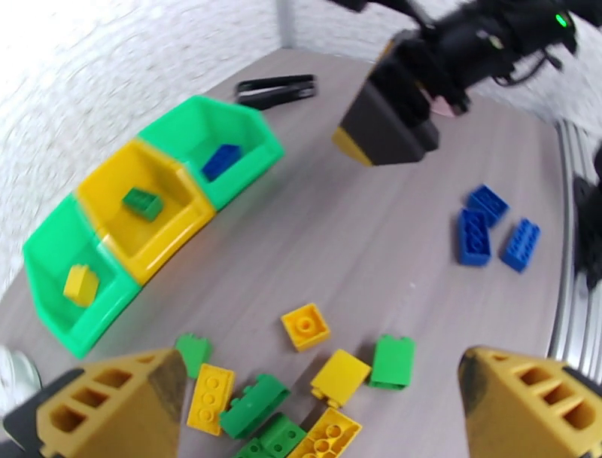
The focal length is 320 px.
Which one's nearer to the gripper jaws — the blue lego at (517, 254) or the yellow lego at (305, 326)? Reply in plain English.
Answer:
Should be the yellow lego.
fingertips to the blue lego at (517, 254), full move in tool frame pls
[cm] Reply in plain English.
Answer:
The TCP reaches the blue lego at (517, 254) after a tool-frame translation of 21.8 centimetres right, 8.3 centimetres down and 17.8 centimetres forward.
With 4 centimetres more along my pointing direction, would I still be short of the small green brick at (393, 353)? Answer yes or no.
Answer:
Yes
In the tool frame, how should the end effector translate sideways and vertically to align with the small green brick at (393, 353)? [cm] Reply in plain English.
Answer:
You'd move 6.1 centimetres right and 11.8 centimetres down.
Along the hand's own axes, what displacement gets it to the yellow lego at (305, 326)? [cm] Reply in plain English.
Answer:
Move the gripper 1.0 centimetres left, 12.6 centimetres down and 13.9 centimetres forward.
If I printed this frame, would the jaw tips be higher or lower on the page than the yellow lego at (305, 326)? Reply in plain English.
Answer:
The jaw tips are lower in the frame.
